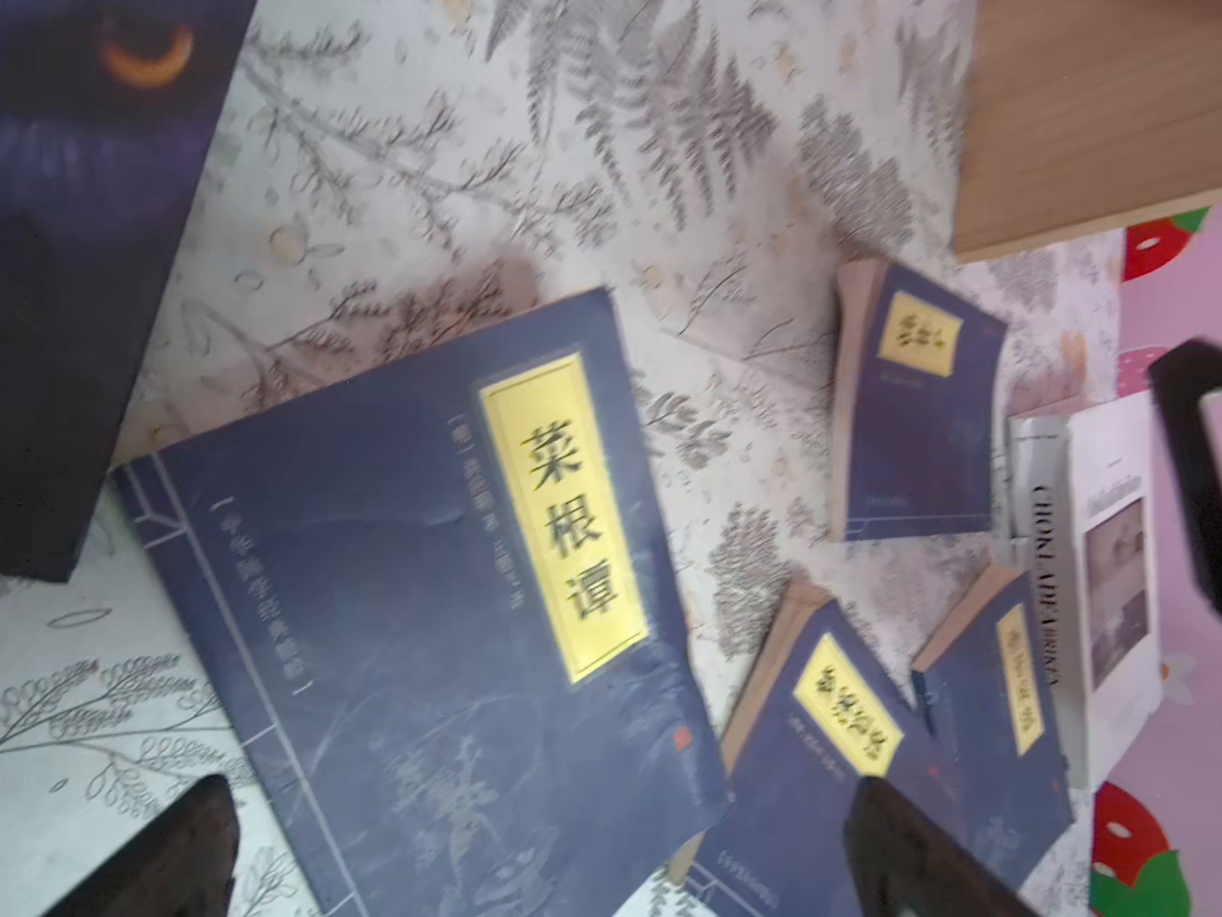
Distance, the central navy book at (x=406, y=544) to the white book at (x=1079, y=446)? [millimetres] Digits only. 490
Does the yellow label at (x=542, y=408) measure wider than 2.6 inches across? no
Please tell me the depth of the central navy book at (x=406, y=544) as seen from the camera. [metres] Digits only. 0.167
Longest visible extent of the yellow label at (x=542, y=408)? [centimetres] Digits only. 9.1
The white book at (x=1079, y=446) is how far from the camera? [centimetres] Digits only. 43.2
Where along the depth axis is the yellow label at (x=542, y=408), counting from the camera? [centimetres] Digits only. 17.9
